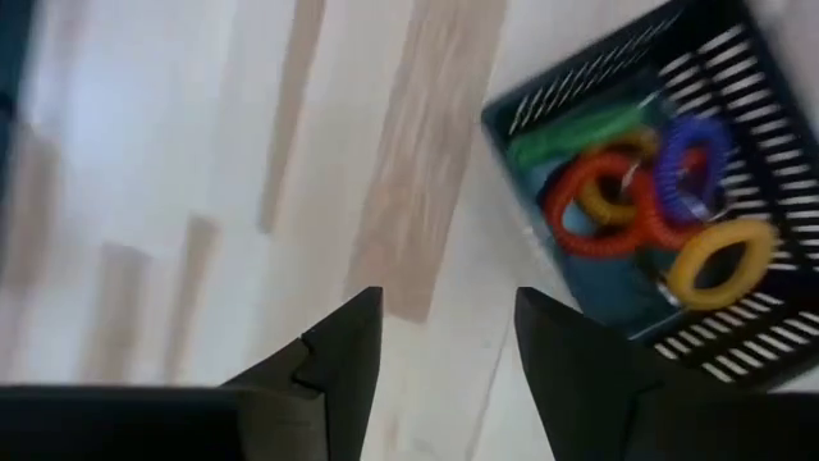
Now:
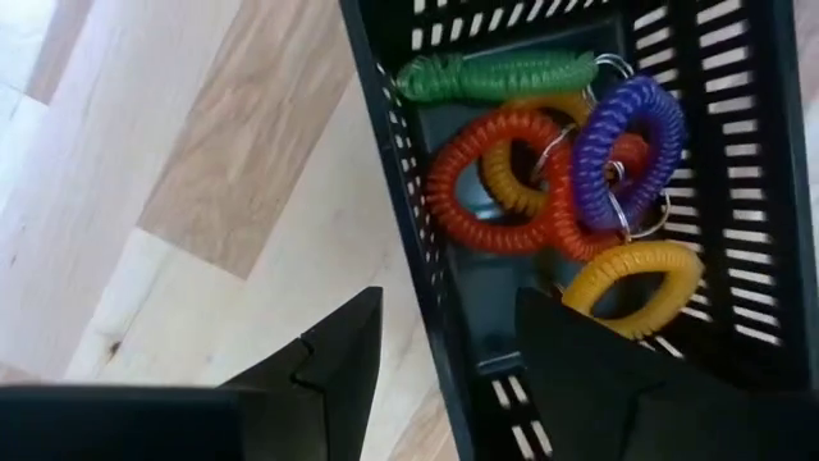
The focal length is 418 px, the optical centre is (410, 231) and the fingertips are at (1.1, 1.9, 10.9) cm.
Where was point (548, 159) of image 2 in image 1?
[631, 183]
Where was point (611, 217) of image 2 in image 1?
[687, 212]
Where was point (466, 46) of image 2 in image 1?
[544, 121]
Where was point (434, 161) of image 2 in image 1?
[543, 205]
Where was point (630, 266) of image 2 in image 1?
[714, 245]
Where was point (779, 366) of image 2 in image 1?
out of view
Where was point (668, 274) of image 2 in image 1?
[747, 243]
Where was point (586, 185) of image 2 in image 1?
[667, 194]
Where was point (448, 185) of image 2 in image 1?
[557, 219]
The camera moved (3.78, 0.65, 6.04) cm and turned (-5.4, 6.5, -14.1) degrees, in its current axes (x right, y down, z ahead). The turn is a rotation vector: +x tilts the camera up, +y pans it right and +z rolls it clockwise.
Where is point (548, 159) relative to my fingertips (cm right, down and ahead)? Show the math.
In image 1: (631, 183)
Lens distortion: small
Corrected for the turn = (631, 183) rotated by (5.4, -6.5, 14.1) degrees = (585, 194)
Parallax in x = 585 - 548 = 37 px
Pixels from centre = 585 - 410 = 175 px
Depth = (focal length * move right - pixels from centre * move ahead) / parallax = (418 * 3.78 - 175 * 6.04) / 37 = (1580.04 - 1057) / 37 = 523.04 / 37 = 14.1 cm
Right of the camera = (x - centre x) * depth / focal length = (548 - 410) * 14.1 / 418 = 4.7 cm
Down from the camera = (y - centre y) * depth / focal length = (159 - 231) * 14.1 / 418 = -2.4 cm
Offset = (right, down, depth) - fingertips = (4.7, -2.4, 14.1) - (1.1, 1.9, 10.9) = (3.6, -4.3, 3.2) cm
Between the fingers? no
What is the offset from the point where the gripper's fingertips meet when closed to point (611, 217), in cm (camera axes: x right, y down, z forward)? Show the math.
In image 1: (687, 212)
Lens distortion: small, but the point shifts too little to triangulate reliably
Depth by eye ~ 13.2 cm
Right of the camera = (x - centre x) * depth / focal length = (611 - 410) * 13.2 / 418 = 6.3 cm
Down from the camera = (y - centre y) * depth / focal length = (217 - 231) * 13.2 / 418 = -0.4 cm
Offset = (right, down, depth) - fingertips = (6.3, -0.4, 13.2) - (1.1, 1.9, 10.9) = (5.2, -2.3, 2.3) cm
Between the fingers? no
